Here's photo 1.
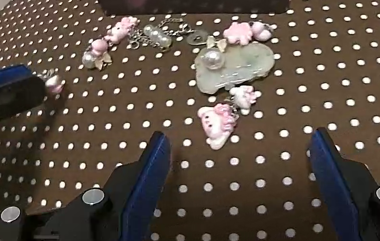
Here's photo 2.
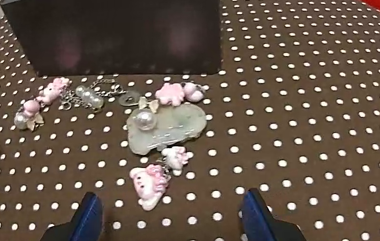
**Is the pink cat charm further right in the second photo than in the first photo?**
no

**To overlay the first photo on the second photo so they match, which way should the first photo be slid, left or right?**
left

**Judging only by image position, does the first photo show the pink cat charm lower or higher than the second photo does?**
higher

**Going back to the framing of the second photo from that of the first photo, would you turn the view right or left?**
right

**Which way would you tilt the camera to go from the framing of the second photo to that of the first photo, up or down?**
down

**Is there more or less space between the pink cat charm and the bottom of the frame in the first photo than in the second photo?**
more

